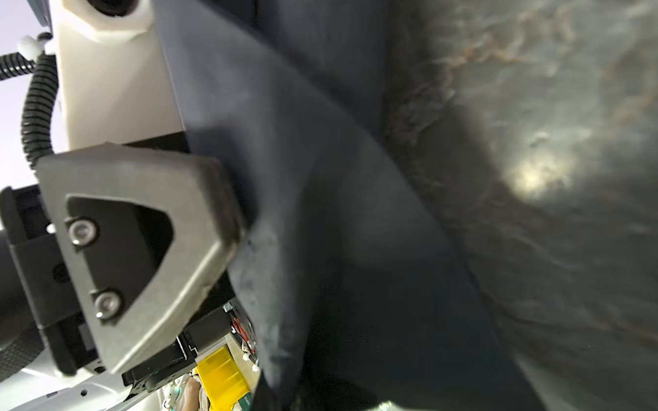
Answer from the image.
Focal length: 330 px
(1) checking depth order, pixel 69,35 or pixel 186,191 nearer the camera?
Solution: Pixel 186,191 is nearer.
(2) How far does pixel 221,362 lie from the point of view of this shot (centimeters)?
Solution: 78.9 cm, roughly.
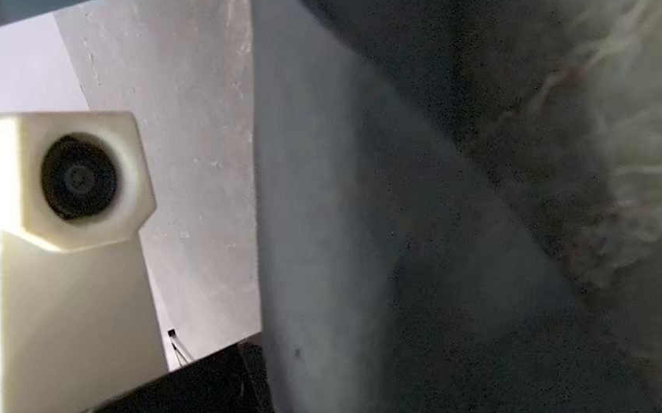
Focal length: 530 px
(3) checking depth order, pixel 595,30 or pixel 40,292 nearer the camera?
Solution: Pixel 595,30 is nearer.
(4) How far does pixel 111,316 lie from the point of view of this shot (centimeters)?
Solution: 14.7 cm, roughly.
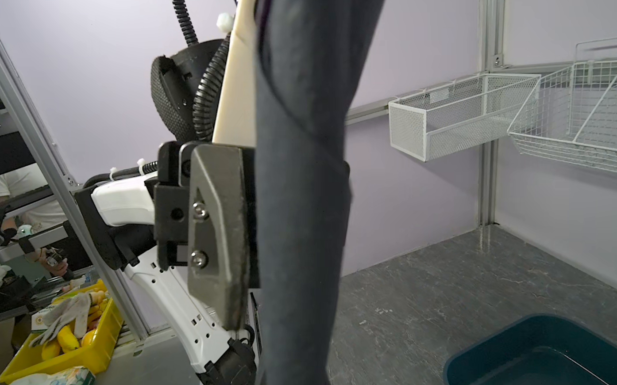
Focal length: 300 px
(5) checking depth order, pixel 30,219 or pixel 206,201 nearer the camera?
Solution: Pixel 206,201 is nearer.
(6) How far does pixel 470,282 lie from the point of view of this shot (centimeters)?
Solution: 70.3 cm, roughly.
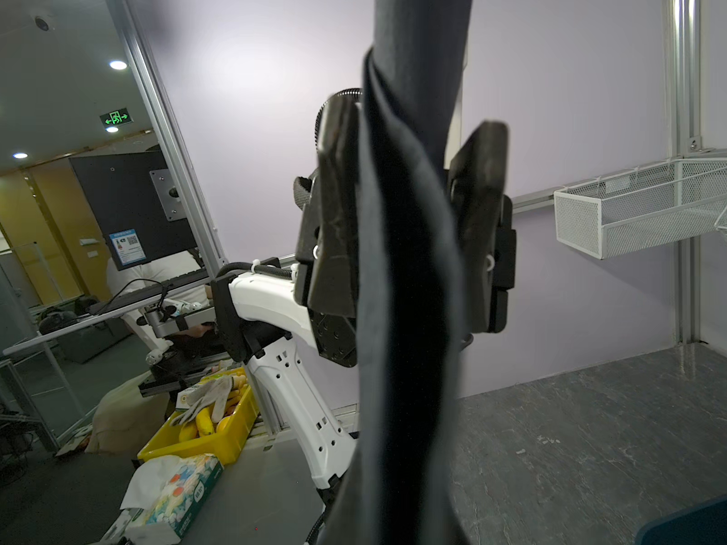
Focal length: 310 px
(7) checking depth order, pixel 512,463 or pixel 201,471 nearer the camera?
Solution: Pixel 512,463 is nearer.
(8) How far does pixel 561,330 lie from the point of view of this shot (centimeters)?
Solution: 69.4 cm, roughly.
